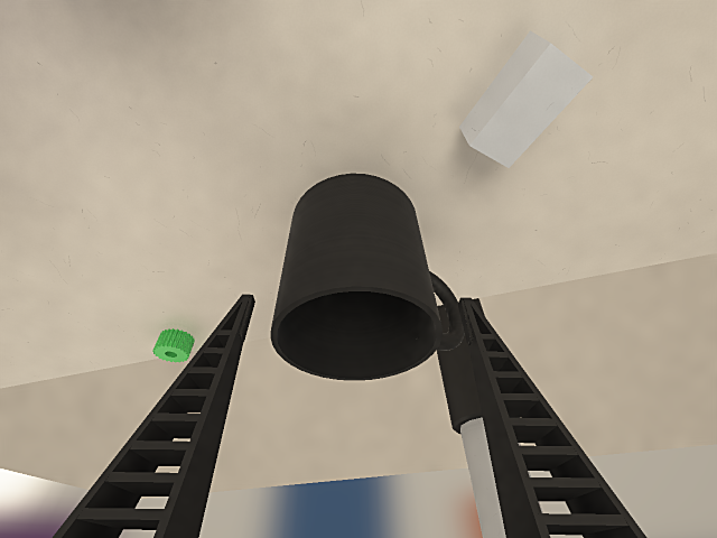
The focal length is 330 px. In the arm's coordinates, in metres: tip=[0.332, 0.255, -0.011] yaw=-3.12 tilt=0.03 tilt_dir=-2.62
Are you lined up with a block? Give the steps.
Block: pixel (523, 100)
Spot straight below the gripper: (354, 202)
Offset right in the image ≈ 0.074 m
Offset up in the image ≈ 0.067 m
Image right, in the arm's axes = (cos(yaw), sin(yaw)) = (cos(-3.12), sin(-3.12)) = (-1.000, -0.022)
Image up, in the arm's axes = (-sin(yaw), cos(yaw)) = (0.022, -1.000)
Move = offset right * image right + offset up * image up = 0.074 * (-1.000, -0.022) + 0.067 * (0.022, -1.000) = (-0.073, -0.069) m
Goal = tip + move = (0.332, 0.255) + (-0.073, -0.069) = (0.259, 0.186) m
Length of the move = sqrt((-0.073)^2 + (-0.069)^2) = 0.100 m
Lined up (within 0.02 m)? 0.100 >= 0.02, so no
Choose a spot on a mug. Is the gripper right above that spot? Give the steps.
Mug: pixel (359, 254)
Spot straight below the gripper: (354, 202)
Offset right in the image ≈ 0.001 m
Offset up in the image ≈ 0.018 m (measured parallel to the ground, though from here the point appears below the landing spot)
Image right, in the arm's axes = (cos(yaw), sin(yaw)) = (cos(-3.12), sin(-3.12)) = (-1.000, -0.022)
Image up, in the arm's axes = (-sin(yaw), cos(yaw)) = (0.022, -1.000)
Move = offset right * image right + offset up * image up = 0.001 * (-1.000, -0.022) + 0.018 * (0.022, -1.000) = (-0.001, -0.018) m
Goal = tip + move = (0.332, 0.255) + (-0.001, -0.018) = (0.331, 0.237) m
Length of the move = sqrt((-0.001)^2 + (-0.018)^2) = 0.018 m
Lined up (within 0.02 m)? 0.018 < 0.02, so yes
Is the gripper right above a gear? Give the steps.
Gear: pixel (174, 345)
Spot straight below the gripper: (354, 202)
Offset right in the image ≈ -0.160 m
Offset up in the image ≈ -0.145 m
Image right, in the arm's axes = (cos(yaw), sin(yaw)) = (cos(-3.12), sin(-3.12)) = (-1.000, -0.022)
Image up, in the arm's axes = (-sin(yaw), cos(yaw)) = (0.022, -1.000)
Move = offset right * image right + offset up * image up = -0.160 * (-1.000, -0.022) + (-0.145) * (0.022, -1.000) = (0.157, 0.149) m
Goal = tip + move = (0.332, 0.255) + (0.157, 0.149) = (0.489, 0.404) m
Length of the move = sqrt(0.157^2 + 0.149^2) = 0.216 m
Lined up (within 0.02 m)? 0.216 >= 0.02, so no
